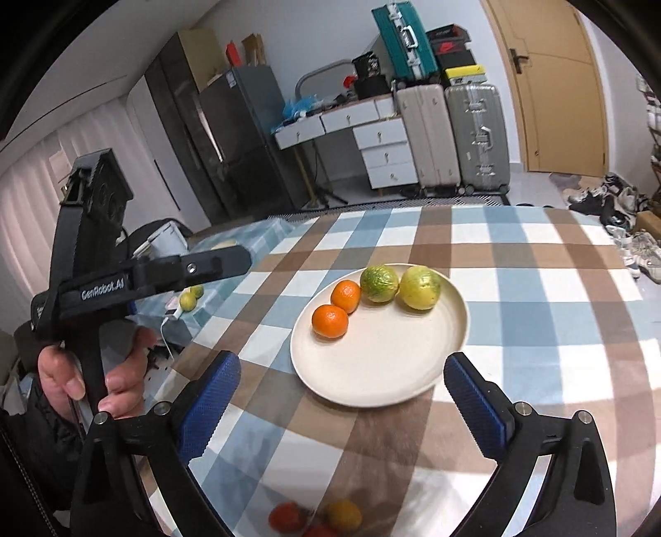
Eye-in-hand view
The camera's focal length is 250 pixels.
Operator: 8 cm of clearance, enough for the yellow-green fruit seen at column 421, row 284? Answer yes or no.
Robot: Yes.
